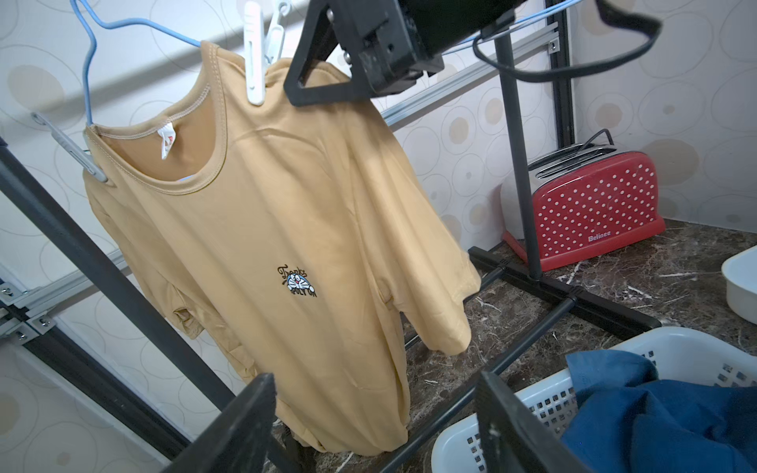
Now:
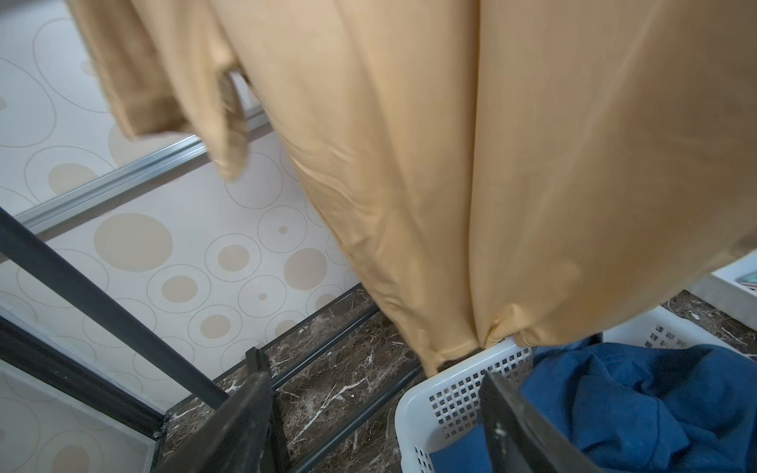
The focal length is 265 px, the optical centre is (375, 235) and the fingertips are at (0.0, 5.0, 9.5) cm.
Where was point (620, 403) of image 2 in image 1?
[687, 451]
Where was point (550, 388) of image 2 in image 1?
[600, 430]
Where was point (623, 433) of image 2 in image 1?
out of view
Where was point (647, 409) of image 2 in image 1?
[721, 459]
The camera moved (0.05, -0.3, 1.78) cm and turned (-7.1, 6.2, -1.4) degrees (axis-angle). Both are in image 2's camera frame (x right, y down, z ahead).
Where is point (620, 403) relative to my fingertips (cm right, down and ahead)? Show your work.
Match in image 1: (687, 451)
Lens distortion: small, but non-square pixels can throw off triangulation
Estimated depth ≈ 22.2 cm
Right of the camera ≈ 20.6 cm
Down from the camera ≈ 13.2 cm
Offset = (right, down, depth) - fingertips = (20.6, 13.2, 22.2) - (0.0, 5.0, 9.5) = (20.6, 8.2, 12.7) cm
Is that point where the fingertips would close? no
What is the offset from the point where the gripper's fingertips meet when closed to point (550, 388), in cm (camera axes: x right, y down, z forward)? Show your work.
Match in image 1: (600, 430)
Lens distortion: small, but non-square pixels can throw off triangulation
Estimated depth ≈ 27.0 cm
Right of the camera ≈ 17.8 cm
Down from the camera ≈ 14.6 cm
Offset = (right, down, depth) - fingertips = (17.8, 14.6, 27.0) - (0.0, 5.0, 9.5) = (17.8, 9.6, 17.5) cm
Is that point where the fingertips would close? no
